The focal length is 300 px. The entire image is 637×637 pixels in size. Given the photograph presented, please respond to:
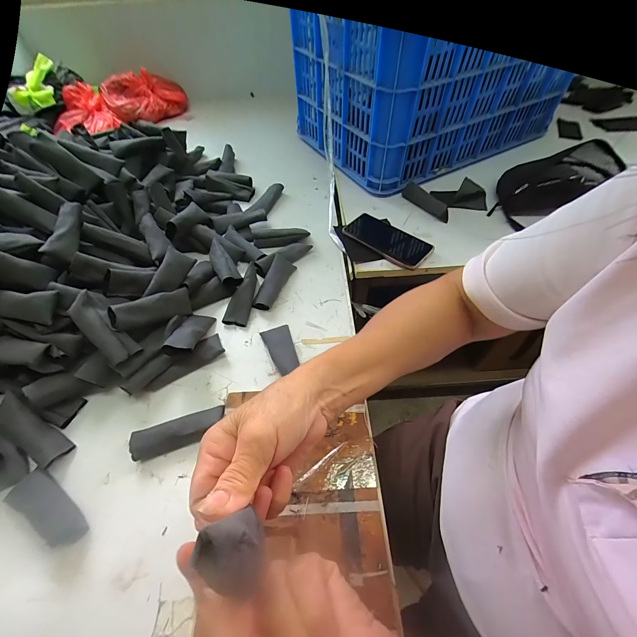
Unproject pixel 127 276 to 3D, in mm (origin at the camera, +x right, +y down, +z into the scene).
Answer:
(-263, -57, 415)

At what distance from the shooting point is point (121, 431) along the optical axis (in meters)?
0.38

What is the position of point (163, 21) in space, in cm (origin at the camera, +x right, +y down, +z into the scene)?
(-54.9, -105.5, 107.0)

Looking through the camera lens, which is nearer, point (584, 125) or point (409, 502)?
point (409, 502)

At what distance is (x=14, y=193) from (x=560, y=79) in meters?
1.08

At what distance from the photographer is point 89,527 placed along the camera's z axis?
0.32 metres

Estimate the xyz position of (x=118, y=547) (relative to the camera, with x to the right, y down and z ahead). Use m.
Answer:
(-0.208, 0.238, 0.314)

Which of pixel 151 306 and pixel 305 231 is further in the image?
pixel 305 231

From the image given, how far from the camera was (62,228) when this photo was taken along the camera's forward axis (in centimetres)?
43.4

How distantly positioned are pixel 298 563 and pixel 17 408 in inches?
15.91

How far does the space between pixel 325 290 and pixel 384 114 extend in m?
0.38

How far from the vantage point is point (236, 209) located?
2.098ft

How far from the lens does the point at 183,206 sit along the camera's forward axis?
0.61 meters

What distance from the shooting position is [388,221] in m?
0.59

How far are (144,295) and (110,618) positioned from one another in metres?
0.34

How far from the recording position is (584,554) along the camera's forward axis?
192 mm

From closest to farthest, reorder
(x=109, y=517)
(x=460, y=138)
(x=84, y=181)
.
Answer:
1. (x=109, y=517)
2. (x=84, y=181)
3. (x=460, y=138)

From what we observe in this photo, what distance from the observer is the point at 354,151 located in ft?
2.12

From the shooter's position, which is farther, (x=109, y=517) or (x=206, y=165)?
(x=206, y=165)

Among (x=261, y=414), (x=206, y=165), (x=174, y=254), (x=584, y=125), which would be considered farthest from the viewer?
(x=584, y=125)

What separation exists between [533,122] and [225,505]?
99.3 centimetres

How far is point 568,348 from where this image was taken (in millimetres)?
205

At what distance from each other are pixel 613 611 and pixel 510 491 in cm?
10.9
